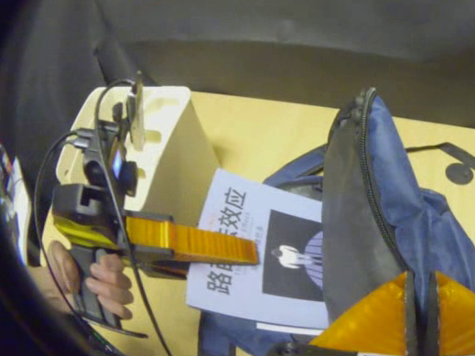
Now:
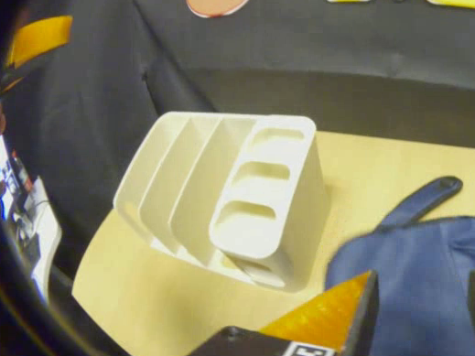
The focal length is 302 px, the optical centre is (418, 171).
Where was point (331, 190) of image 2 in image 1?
[223, 152]
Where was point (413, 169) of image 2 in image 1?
[307, 132]
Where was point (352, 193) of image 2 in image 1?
[243, 155]
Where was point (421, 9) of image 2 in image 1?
out of view
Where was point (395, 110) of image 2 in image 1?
[293, 75]
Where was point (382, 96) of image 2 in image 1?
[279, 62]
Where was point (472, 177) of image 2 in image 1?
hidden
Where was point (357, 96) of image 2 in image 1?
[258, 63]
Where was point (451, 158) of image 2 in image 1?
hidden
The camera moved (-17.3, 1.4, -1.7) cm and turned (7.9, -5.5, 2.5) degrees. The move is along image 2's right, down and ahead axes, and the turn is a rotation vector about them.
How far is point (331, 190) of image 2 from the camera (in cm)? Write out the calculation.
Match in image 1: (223, 152)
Lens distortion: too large to triangulate
Estimated depth ≈ 58.5 cm
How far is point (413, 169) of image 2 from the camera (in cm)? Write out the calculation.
Match in image 1: (307, 132)
Lens distortion: too large to triangulate
Estimated depth ≈ 64.1 cm
